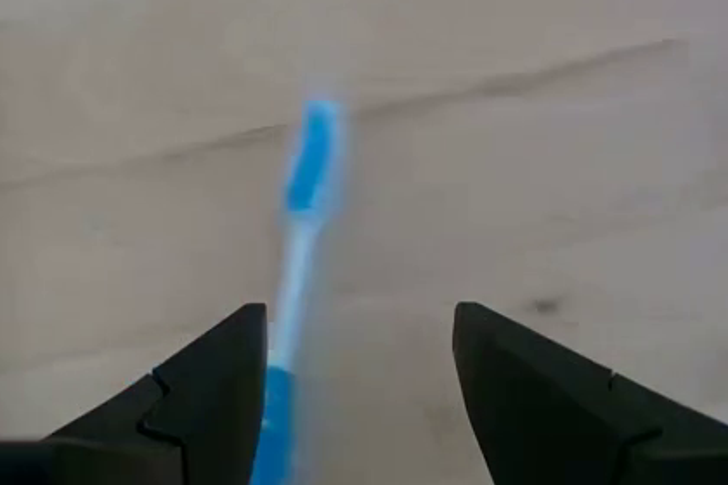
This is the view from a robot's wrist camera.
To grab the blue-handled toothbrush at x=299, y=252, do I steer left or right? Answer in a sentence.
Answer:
Horizontally, the blue-handled toothbrush at x=299, y=252 is offset from the gripper to the left.
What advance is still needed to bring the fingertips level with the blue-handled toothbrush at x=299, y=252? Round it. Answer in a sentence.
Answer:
In the pointing direction, the distance still to close between the jaws and the blue-handled toothbrush at x=299, y=252 is 3 cm.
